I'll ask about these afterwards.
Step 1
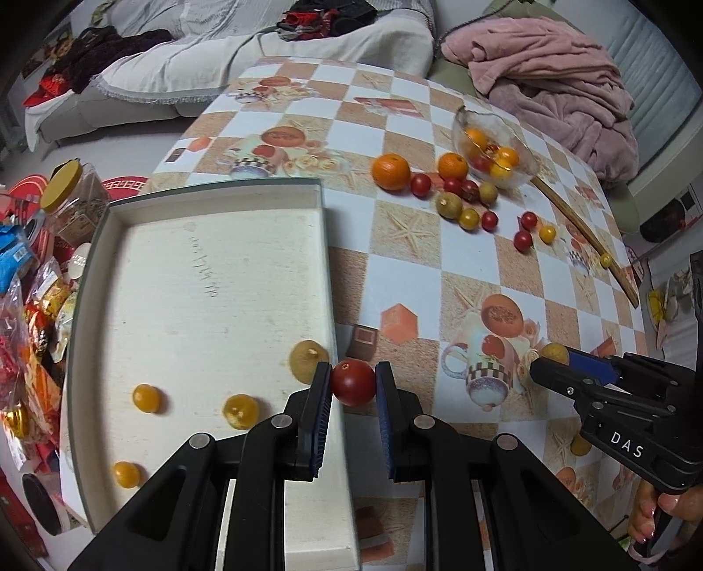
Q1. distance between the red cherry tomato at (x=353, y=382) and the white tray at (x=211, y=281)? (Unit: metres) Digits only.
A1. 0.144

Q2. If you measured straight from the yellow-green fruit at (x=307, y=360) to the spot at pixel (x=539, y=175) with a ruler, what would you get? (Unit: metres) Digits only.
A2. 0.444

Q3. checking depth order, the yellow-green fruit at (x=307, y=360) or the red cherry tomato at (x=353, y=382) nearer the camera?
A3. red cherry tomato

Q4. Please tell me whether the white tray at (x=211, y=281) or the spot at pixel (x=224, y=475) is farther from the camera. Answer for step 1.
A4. white tray at (x=211, y=281)

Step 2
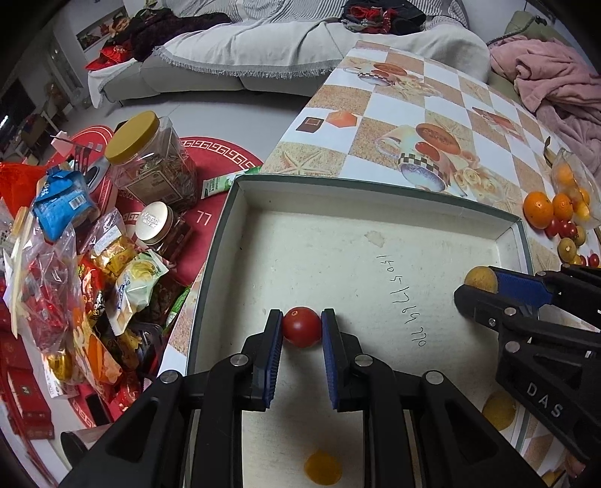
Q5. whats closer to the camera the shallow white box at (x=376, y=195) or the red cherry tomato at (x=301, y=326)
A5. red cherry tomato

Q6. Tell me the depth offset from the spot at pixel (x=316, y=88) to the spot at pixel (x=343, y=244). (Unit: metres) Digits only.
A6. -0.607

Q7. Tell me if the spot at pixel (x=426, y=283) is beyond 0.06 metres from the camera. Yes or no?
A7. Yes.

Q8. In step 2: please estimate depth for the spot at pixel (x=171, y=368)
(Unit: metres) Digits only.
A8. 0.126

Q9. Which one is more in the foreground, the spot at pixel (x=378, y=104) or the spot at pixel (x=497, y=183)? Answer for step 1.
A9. spot at pixel (x=497, y=183)

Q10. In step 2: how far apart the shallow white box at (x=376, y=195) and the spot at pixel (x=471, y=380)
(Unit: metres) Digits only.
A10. 0.139

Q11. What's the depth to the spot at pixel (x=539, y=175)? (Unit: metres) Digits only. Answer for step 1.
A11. 0.333

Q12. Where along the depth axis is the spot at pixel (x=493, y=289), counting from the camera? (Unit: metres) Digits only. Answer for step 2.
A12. 0.106

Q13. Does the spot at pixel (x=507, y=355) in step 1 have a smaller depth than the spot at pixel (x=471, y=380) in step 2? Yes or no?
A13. No.

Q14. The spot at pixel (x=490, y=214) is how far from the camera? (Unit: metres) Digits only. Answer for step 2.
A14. 0.122

